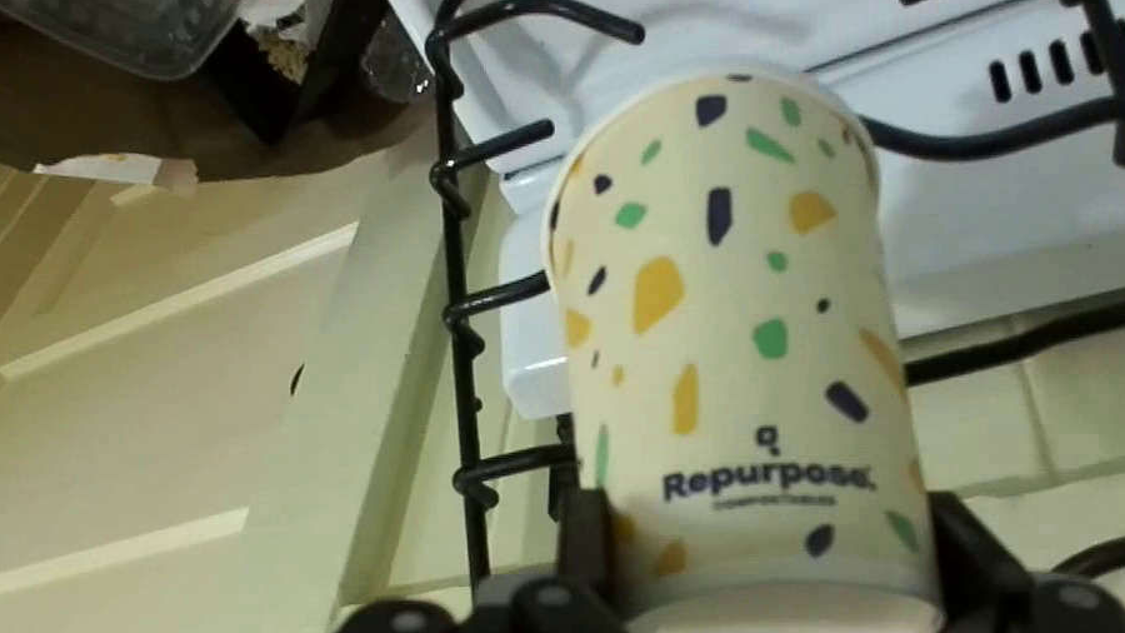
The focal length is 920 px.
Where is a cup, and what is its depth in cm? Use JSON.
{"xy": [709, 239], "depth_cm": 16.8}
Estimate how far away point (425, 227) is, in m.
0.642
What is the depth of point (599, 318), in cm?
17.7
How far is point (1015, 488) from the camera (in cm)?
33.7
